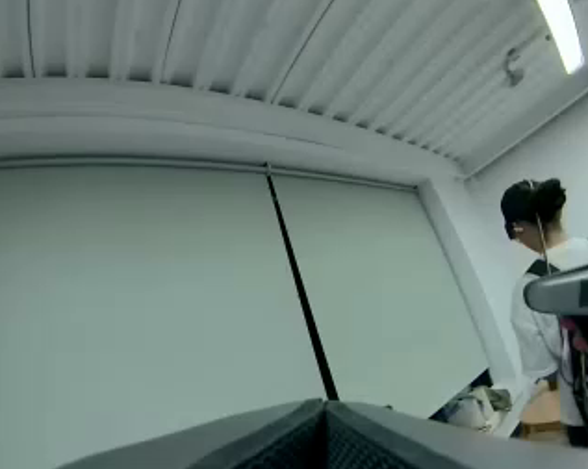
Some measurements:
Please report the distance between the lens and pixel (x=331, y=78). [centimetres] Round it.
186 centimetres
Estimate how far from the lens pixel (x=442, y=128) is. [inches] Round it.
104 inches
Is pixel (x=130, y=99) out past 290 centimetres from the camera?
no
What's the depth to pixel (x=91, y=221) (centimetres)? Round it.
130 centimetres
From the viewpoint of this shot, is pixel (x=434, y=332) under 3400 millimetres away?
yes
